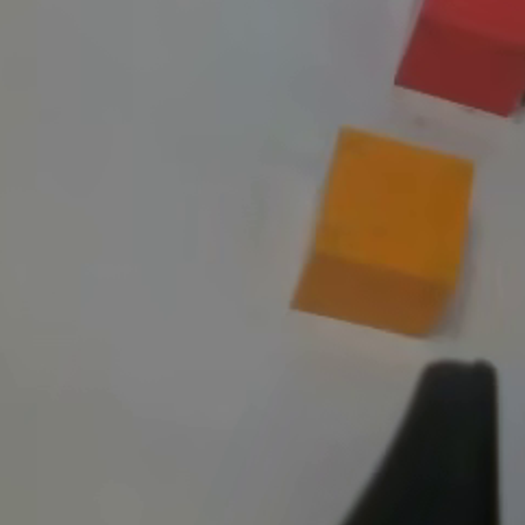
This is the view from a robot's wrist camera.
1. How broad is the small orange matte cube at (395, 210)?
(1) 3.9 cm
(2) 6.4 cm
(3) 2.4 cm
(1)
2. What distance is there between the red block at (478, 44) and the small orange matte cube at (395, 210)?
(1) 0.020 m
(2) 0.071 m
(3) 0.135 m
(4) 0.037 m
(2)
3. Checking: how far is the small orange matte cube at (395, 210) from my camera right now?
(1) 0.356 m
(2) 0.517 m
(1)
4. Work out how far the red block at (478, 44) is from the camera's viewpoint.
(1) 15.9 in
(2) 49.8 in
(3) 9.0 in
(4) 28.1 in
(1)
